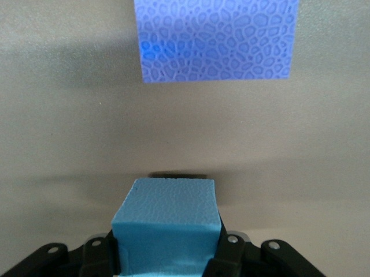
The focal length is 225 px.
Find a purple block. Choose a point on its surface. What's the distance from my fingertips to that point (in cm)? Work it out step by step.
Where the fingertips would meet: at (171, 220), depth: about 16.4 cm
Purple block: at (217, 39), depth: about 8.6 cm
Ahead = object depth - fingertip depth = 8.6 - 16.4 = -7.8 cm
Right of the fingertips: about 2.3 cm
Down from the fingertips: about -9.8 cm
Straight-line distance = sqrt(ahead^2 + right^2 + down^2) = sqrt((-7.8)^2 + 2.3^2 + (-9.8)^2) = 12.7 cm
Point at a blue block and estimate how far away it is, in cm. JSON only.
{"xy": [168, 222], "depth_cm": 11.6}
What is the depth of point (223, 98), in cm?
15.2
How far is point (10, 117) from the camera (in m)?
0.165
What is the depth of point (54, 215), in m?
0.201
